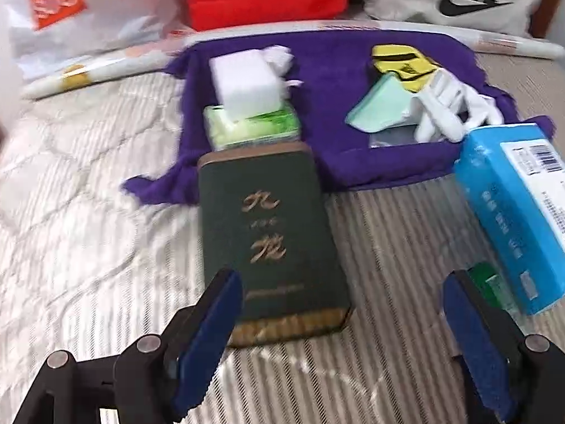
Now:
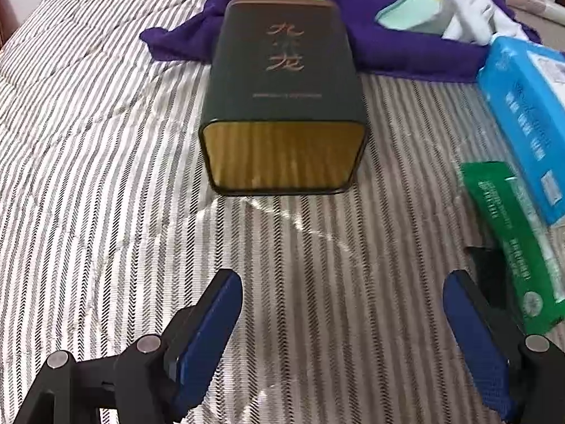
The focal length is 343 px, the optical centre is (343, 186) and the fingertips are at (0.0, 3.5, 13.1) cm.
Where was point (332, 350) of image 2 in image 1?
out of view
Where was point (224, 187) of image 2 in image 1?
[236, 343]
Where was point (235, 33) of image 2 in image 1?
[214, 202]
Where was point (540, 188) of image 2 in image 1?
[519, 284]
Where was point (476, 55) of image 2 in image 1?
[450, 152]
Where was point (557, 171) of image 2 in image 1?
[534, 272]
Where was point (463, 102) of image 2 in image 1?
[442, 201]
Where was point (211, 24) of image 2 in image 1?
[188, 176]
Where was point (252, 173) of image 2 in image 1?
[257, 327]
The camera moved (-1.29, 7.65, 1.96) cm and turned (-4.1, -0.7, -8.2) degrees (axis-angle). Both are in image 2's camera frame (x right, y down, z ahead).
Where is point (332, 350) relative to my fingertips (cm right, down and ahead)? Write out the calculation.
Same point in image 1: out of view, so can't triangulate
Depth by eye ≈ 15.4 cm
Right of the camera ≈ -0.5 cm
Down from the camera ≈ 8.0 cm
Offset = (right, down, depth) - fingertips = (-0.5, 8.0, 15.4) - (0.0, 3.5, 13.1) = (-0.5, 4.5, 2.3) cm
Would closing now pinch that exact spot? no
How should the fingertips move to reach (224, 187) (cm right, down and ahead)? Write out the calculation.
Same point in image 1: (236, 343)
Lens distortion: too large to triangulate
Depth by eye ≈ 18.1 cm
Right of the camera ≈ -6.5 cm
Down from the camera ≈ 0.1 cm
Offset = (right, down, depth) - fingertips = (-6.5, 0.1, 18.1) - (0.0, 3.5, 13.1) = (-6.5, -3.4, 5.0) cm
Would closing now pinch that exact spot? no
